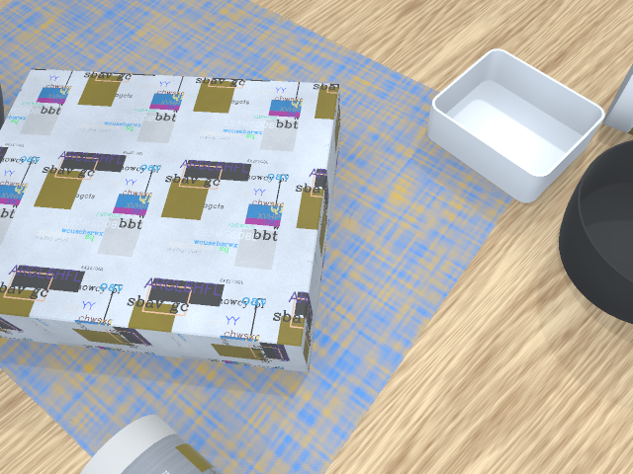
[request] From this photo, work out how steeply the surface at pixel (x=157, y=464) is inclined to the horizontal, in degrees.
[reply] 32
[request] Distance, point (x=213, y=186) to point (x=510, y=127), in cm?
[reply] 20.7
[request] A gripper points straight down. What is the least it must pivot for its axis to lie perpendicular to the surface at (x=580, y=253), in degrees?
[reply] 87
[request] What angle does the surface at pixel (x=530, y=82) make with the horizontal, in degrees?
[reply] 90
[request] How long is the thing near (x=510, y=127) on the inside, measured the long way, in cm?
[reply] 8.4
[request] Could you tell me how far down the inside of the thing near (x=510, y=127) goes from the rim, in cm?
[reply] 2.8
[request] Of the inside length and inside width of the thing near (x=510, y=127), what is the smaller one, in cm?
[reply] 6.8
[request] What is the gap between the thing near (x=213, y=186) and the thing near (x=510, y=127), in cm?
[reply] 5.9
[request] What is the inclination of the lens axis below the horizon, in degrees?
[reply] 62
